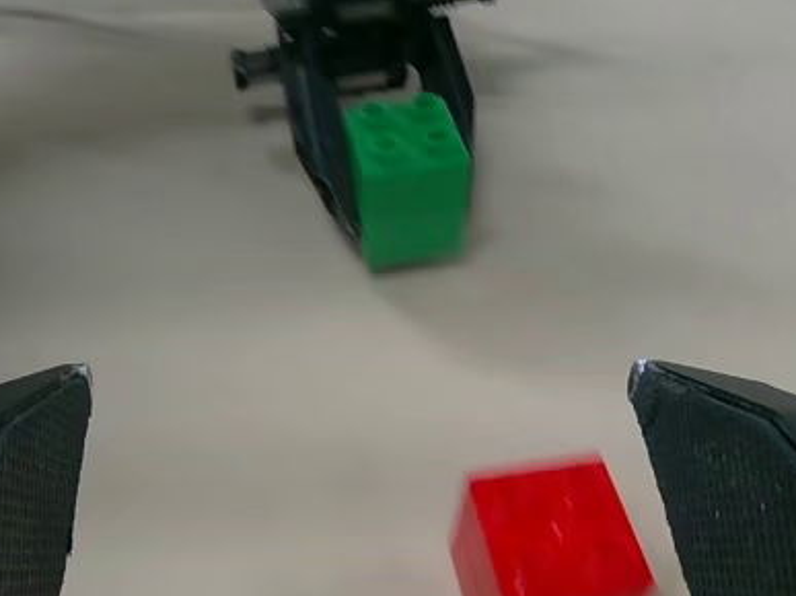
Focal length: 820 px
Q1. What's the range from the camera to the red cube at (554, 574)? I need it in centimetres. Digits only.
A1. 15.8

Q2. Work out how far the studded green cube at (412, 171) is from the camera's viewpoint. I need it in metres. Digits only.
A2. 0.229

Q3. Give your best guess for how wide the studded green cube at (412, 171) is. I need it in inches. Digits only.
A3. 1.3

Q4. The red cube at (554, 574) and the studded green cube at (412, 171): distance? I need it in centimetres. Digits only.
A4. 11.6

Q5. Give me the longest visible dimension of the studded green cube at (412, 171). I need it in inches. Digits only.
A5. 1.9

